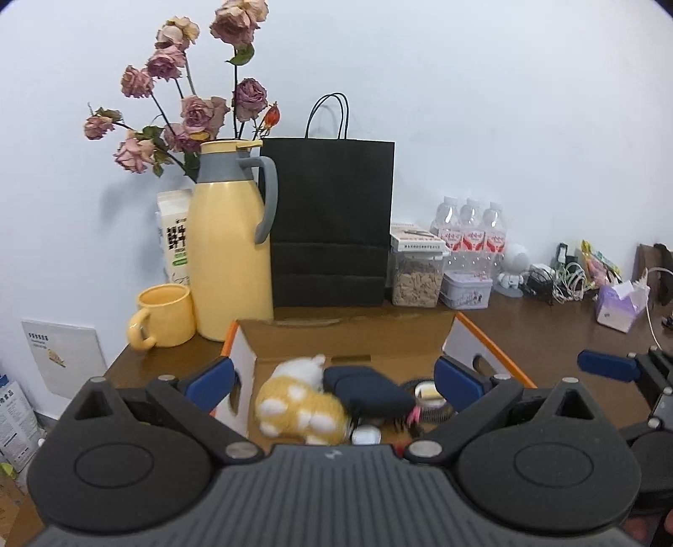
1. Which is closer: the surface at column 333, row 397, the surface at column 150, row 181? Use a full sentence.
For the surface at column 333, row 397 versus the surface at column 150, row 181, closer to the camera is the surface at column 333, row 397.
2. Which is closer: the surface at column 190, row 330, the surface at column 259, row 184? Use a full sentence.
For the surface at column 190, row 330 versus the surface at column 259, row 184, closer to the camera is the surface at column 190, row 330.
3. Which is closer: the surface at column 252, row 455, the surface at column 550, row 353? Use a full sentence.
For the surface at column 252, row 455 versus the surface at column 550, row 353, closer to the camera is the surface at column 252, row 455.
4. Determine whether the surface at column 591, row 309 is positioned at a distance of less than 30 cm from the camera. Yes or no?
no
